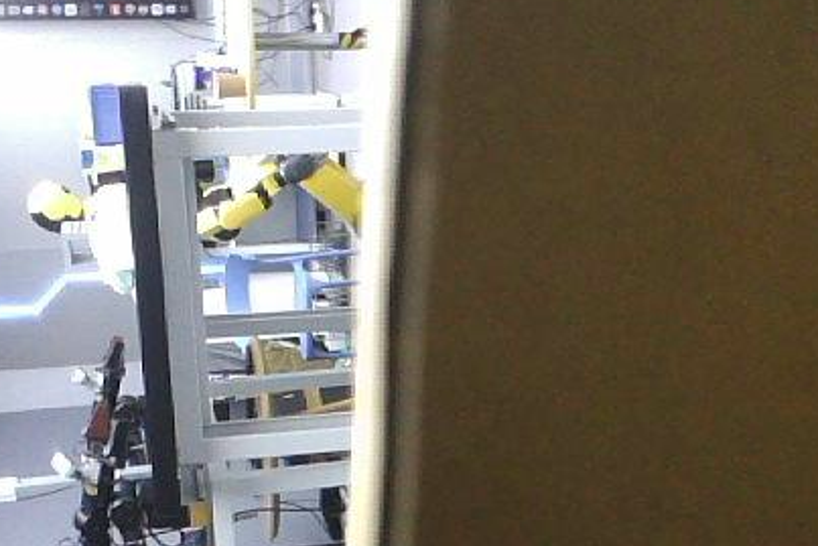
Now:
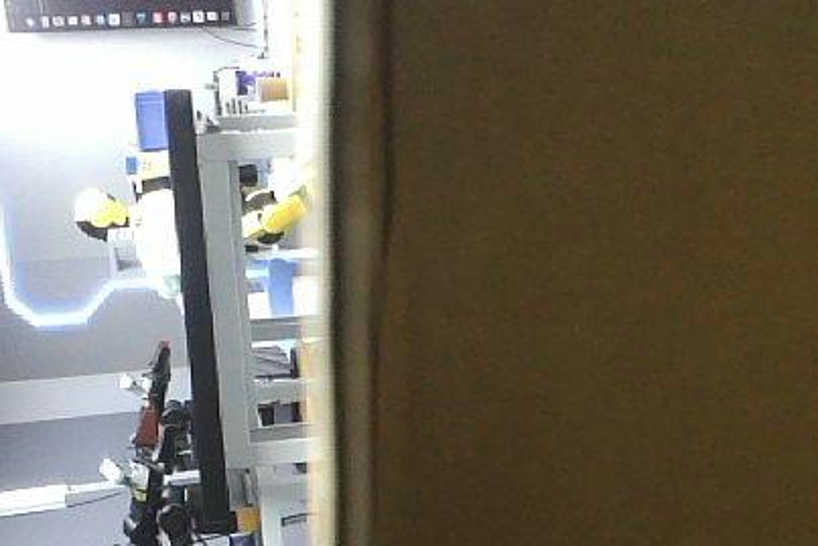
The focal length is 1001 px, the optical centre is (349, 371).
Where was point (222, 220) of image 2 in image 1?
[177, 215]
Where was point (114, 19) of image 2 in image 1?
[71, 9]
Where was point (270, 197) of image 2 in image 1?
[228, 194]
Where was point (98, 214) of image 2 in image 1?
[52, 206]
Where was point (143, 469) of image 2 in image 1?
[94, 464]
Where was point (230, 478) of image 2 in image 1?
[182, 473]
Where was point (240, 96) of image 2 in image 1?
[198, 91]
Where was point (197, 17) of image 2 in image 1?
[155, 10]
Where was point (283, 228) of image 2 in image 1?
[240, 224]
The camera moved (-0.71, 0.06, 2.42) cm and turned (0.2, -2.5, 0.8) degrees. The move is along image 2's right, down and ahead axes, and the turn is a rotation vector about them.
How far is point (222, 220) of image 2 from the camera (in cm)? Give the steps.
Match in image 1: (177, 215)
Lens distortion: small
Without the rotation = (177, 215) rotated by (-0.2, 2.5, -0.8) degrees = (220, 222)
Disparity in x = 220 - 222 = -2 px, too small to triangulate
Estimated depth ~ 168.2 cm
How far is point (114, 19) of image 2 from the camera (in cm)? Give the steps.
Match in image 1: (71, 9)
Lens distortion: small
Without the rotation = (71, 9) rotated by (-0.2, 2.5, -0.8) degrees = (113, 21)
Disparity in y = 21 - 19 = 2 px, too small to triangulate
Estimated depth ~ 526.9 cm
